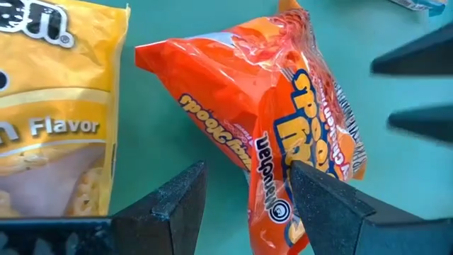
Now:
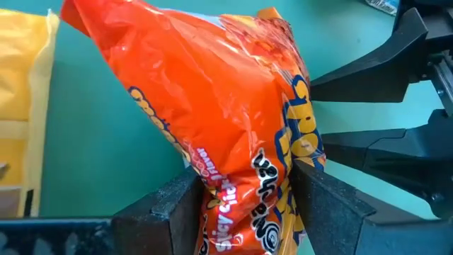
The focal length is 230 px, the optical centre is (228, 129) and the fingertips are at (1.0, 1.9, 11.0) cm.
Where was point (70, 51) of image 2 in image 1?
[134, 30]
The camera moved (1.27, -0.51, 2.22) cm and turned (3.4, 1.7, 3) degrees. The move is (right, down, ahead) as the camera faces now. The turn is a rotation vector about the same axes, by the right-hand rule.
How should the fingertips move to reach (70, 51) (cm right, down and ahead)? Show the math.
Same point in image 1: (134, 30)
Lens distortion: small
With the camera's turn undone = (134, 30) rotated by (-3.4, -1.7, -3) degrees = (124, 50)
Parallax in x = 124 - 70 = 54 px
Pixels from centre = 124 - 228 = -104 px
Depth = (focal length · move right - pixels from centre · move ahead) / parallax = (230 · 1.27 - (-104) · 2.22) / 54 = (292.1 - (-230.88)) / 54 = 522.98 / 54 = 9.7 cm
Right of the camera ≈ -6.8 cm
Down from the camera ≈ -3.4 cm
From the fingertips = (right, down, depth) - fingertips = (-6.8, -3.4, 9.7) - (1.0, 1.9, 11.0) = (-7.8, -5.3, -1.3) cm
Is that point where the fingertips would close? no
